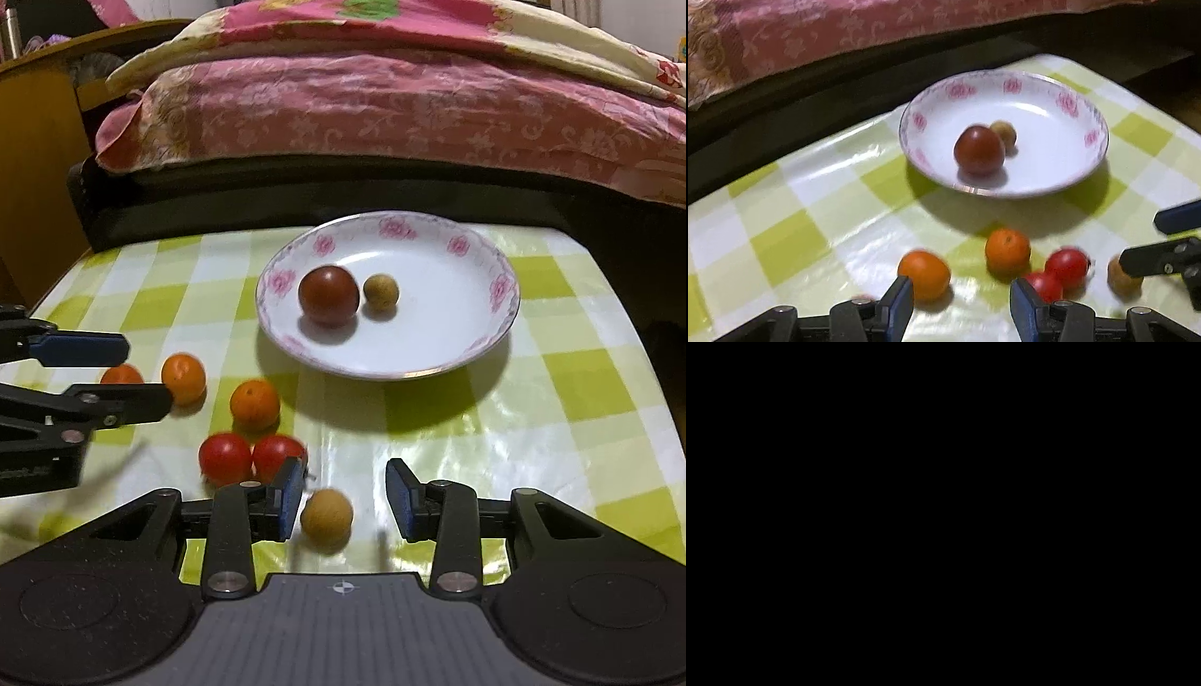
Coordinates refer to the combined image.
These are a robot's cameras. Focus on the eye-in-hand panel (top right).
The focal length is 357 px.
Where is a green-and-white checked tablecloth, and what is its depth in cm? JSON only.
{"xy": [768, 234], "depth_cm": 25.8}
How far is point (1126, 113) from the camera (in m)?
0.36
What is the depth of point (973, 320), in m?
0.21
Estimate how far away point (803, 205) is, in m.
0.28
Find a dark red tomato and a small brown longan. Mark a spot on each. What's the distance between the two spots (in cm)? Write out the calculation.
Dark red tomato: at (980, 150), depth ≈ 26.9 cm
Small brown longan: at (1005, 131), depth ≈ 30.2 cm
Gap in the image plane ≈ 3.2 cm
Depth gap = 30.2 - 26.9 = 3.3 cm
Total distance = √(gap in the image plane² + depth gap²) = √(3.2² + 3.3²) = 4.6 cm
